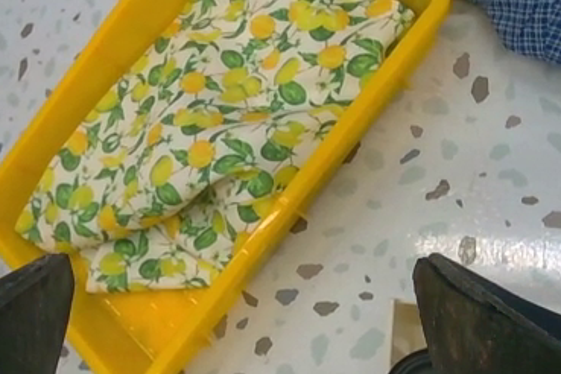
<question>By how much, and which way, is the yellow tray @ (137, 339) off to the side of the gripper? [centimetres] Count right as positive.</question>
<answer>-9</answer>
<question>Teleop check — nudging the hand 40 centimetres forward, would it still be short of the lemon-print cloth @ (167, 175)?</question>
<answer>no</answer>
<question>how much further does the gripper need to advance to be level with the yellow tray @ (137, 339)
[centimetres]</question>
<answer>14</answer>
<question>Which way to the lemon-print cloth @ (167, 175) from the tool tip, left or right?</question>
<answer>left</answer>
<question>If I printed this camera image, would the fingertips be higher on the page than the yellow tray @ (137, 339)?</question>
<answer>yes</answer>
